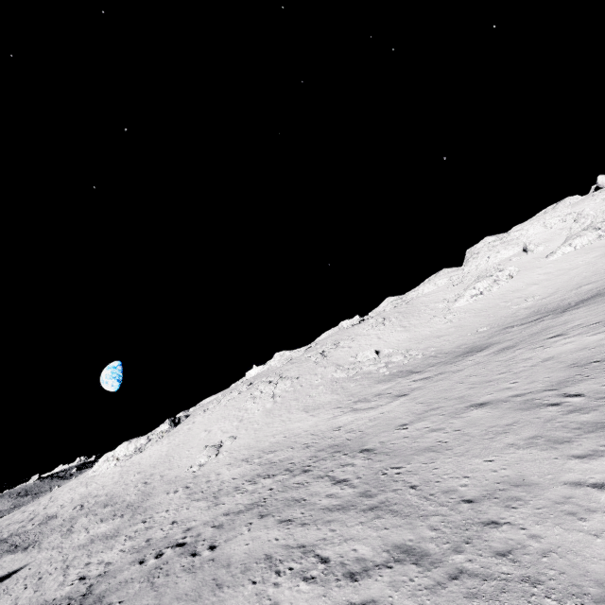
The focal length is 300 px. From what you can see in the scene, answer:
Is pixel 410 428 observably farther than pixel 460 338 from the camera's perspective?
No

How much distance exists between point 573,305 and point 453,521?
28.9m

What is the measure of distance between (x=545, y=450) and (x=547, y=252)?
50695 mm

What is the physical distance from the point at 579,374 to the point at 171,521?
2508cm

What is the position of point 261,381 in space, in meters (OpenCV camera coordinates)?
(-6.52, 12.52, 47.97)

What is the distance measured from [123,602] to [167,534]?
5.72 meters

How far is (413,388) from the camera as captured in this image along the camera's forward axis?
2477 centimetres

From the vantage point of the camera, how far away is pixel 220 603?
9.71 meters

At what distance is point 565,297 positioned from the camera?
108 feet

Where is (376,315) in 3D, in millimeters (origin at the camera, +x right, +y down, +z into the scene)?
(15248, 2622, 62156)

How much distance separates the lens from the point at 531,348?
21188mm

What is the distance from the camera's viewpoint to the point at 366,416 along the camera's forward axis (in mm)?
22953

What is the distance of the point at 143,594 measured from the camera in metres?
12.3

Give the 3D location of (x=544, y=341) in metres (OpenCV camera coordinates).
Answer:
(17.08, 2.77, 21.39)

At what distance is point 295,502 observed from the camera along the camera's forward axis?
14.5 meters

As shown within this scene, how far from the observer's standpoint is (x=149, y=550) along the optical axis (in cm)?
1656

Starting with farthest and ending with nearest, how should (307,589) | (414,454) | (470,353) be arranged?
1. (470,353)
2. (414,454)
3. (307,589)

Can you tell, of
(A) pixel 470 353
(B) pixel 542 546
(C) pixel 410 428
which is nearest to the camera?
(B) pixel 542 546

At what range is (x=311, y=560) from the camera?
10.0 meters

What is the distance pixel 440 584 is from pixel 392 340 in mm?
36924

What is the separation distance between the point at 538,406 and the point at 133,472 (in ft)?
137

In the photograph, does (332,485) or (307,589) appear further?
(332,485)
